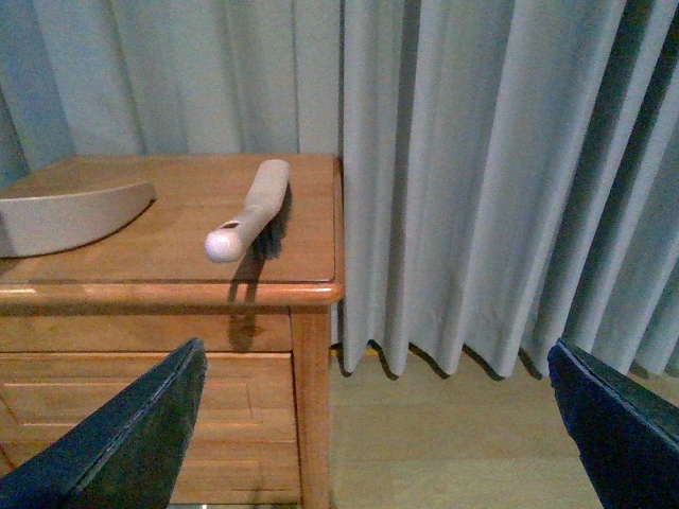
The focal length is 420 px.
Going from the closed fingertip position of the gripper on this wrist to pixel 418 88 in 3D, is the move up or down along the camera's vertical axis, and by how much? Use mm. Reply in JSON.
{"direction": "up", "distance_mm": 287}

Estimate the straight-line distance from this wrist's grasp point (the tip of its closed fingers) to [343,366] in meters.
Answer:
0.938

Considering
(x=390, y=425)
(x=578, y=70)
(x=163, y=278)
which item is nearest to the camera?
(x=163, y=278)

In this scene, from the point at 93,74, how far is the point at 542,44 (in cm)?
71.1

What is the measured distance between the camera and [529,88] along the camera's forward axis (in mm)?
681

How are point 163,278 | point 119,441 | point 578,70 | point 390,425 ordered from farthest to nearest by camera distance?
1. point 390,425
2. point 578,70
3. point 163,278
4. point 119,441

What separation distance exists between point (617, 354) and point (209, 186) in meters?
0.928

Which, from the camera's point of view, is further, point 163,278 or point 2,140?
point 2,140

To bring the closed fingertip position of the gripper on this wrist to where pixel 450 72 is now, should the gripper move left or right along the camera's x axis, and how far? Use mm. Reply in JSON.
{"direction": "right", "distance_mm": 174}

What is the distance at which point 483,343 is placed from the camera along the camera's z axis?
0.976m

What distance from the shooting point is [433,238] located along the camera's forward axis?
847 mm

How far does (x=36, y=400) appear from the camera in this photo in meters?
0.486

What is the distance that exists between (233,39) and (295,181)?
261 millimetres

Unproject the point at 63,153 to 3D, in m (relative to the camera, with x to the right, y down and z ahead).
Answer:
(-0.496, -0.191, 0.749)

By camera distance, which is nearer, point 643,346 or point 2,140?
point 2,140

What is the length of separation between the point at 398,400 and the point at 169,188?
0.648 m

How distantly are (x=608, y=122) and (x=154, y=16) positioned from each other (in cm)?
74.1

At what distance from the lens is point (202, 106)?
2.309ft

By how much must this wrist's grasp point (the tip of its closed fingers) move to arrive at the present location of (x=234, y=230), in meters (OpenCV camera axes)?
(-0.089, -0.045, 0.227)

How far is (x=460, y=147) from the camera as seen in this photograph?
75.7 centimetres

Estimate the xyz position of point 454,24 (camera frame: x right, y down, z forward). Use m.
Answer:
(0.180, -0.367, 0.656)

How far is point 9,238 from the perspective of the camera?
0.428 metres

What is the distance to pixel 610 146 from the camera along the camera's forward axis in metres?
0.679

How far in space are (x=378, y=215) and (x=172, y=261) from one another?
1.471 ft

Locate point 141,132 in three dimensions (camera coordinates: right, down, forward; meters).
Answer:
(-0.352, -0.227, 0.746)

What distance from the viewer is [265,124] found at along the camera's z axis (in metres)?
0.739

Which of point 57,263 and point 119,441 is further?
point 57,263
